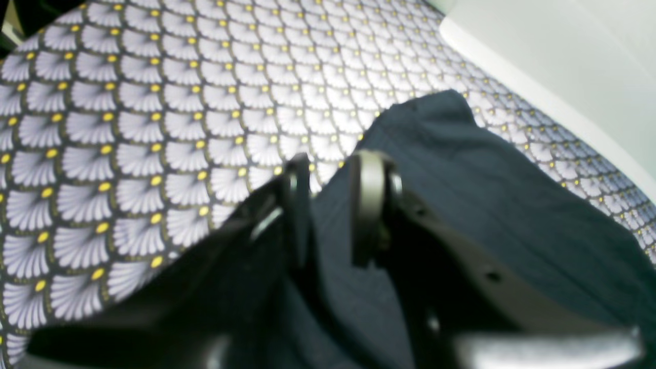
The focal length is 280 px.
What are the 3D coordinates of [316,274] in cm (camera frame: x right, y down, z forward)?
(-1.1, 5.9, 18.8)

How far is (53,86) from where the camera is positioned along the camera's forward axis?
0.619ft

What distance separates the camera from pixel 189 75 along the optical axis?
0.228m

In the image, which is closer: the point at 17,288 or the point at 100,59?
the point at 17,288

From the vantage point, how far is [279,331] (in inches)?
6.55

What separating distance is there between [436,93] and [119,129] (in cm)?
29.2

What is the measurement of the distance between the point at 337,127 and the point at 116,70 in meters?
0.178

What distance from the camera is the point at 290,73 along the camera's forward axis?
266 millimetres

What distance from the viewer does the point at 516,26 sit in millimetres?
384

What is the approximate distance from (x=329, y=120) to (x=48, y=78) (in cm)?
20.6

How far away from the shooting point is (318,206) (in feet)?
0.699

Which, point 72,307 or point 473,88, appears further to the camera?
point 473,88

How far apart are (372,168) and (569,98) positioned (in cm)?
47.7

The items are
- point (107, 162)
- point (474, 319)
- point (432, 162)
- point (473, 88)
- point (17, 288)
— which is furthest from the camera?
point (473, 88)

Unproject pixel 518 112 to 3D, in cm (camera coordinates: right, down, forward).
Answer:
(24.1, -9.8, 36.1)

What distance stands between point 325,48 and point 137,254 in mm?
256

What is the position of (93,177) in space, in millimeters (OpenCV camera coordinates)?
(-150, -7, 172)

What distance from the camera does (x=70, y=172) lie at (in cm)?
16.9

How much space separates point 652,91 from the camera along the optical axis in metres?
0.374

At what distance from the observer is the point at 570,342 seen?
0.042 metres

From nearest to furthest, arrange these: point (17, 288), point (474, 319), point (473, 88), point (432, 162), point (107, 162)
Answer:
point (474, 319) → point (17, 288) → point (107, 162) → point (432, 162) → point (473, 88)

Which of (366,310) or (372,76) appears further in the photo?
(372,76)

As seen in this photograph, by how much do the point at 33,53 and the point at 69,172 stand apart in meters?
0.105
